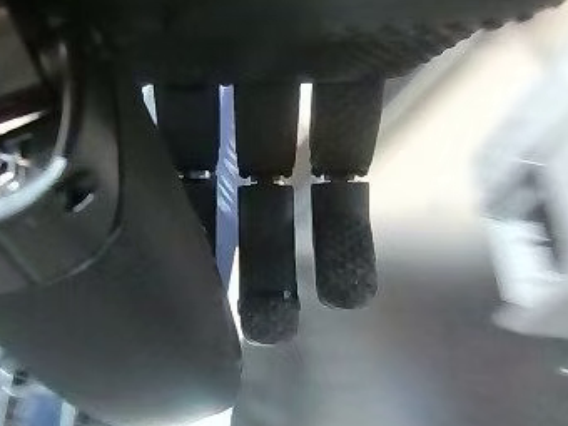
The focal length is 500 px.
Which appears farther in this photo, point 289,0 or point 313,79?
point 313,79

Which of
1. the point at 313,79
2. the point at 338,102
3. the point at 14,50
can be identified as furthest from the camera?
the point at 338,102

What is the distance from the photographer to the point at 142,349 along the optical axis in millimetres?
71

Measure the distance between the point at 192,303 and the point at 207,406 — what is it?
29 mm

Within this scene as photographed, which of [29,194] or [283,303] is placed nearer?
[29,194]

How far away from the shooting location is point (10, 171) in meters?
0.05

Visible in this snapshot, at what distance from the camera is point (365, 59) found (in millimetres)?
75

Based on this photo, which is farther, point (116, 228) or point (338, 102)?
point (338, 102)

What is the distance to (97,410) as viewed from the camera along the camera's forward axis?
0.08 m

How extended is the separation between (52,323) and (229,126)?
0.09 meters

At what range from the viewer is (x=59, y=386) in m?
0.07

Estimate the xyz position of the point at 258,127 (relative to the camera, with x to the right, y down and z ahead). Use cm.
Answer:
(-0.7, -2.0, 12.6)

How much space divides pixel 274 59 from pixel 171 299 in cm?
3.6

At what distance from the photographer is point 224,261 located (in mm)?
135

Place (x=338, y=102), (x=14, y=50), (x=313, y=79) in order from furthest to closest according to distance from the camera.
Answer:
(x=338, y=102) > (x=313, y=79) > (x=14, y=50)

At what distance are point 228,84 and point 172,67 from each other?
1.1 centimetres

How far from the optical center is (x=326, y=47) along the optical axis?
0.228ft

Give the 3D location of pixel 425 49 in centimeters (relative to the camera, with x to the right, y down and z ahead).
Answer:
(1.8, -2.1, 7.2)

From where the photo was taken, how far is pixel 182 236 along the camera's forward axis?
0.227ft

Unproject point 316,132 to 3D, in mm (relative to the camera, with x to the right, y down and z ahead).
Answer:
(7, -20, 131)

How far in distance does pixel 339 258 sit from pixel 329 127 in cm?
3.2

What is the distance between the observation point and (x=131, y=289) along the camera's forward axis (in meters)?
0.06

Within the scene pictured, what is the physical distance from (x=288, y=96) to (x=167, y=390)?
0.07 m
